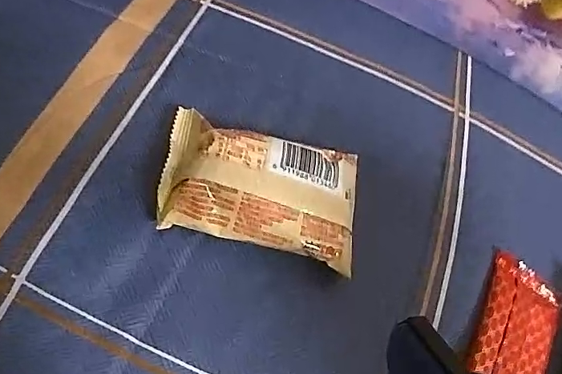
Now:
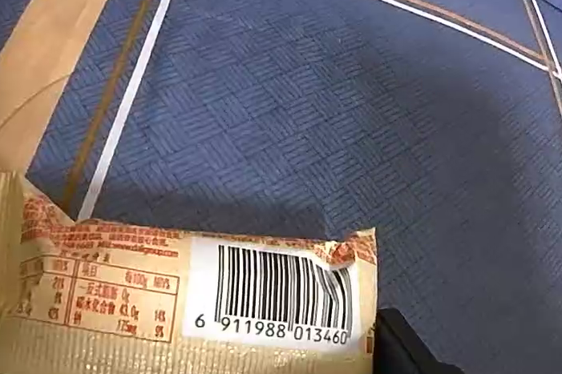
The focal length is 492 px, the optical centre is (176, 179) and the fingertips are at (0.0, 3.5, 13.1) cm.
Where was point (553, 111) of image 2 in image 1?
[445, 139]
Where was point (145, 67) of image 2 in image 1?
[158, 78]
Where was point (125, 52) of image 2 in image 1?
[149, 68]
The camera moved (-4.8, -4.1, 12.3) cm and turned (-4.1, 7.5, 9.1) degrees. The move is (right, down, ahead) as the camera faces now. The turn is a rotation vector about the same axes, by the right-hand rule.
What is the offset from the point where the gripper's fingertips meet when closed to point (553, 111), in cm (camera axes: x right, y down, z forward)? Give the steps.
Same point in image 1: (445, 139)
Lens distortion: too large to triangulate
Depth by eye ~ 18.1 cm
Right of the camera ~ 17.9 cm
Down from the camera ~ -3.2 cm
From the fingertips = (right, down, depth) - fingertips = (17.9, -3.2, 18.1) - (0.0, 3.5, 13.1) = (17.9, -6.7, 5.0) cm
Would closing now pinch that exact spot? no
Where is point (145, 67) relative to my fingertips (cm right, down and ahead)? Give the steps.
Same point in image 1: (158, 78)
Lens distortion: small
Without the rotation = (158, 78) rotated by (4.1, -7.5, -9.1) degrees = (73, 48)
Parallax in x = 73 - 145 = -72 px
Pixels from centre = 73 - 176 = -103 px
Depth = (focal length * move right - pixels from centre * move ahead) / parallax = (492 * (-4.8) - (-103) * 12.3) / (-72) = (-2361.6 - (-1266.9)) / (-72) = -1094.7 / (-72) = 15.2 cm
Right of the camera = (x - centre x) * depth / focal length = (145 - 176) * 15.2 / 492 = -1.0 cm
Down from the camera = (y - centre y) * depth / focal length = (67 - 179) * 15.2 / 492 = -3.5 cm
From the fingertips = (right, down, depth) - fingertips = (-1.0, -3.5, 15.2) - (0.0, 3.5, 13.1) = (-1.0, -7.0, 2.1) cm
Would closing now pinch that exact spot? no
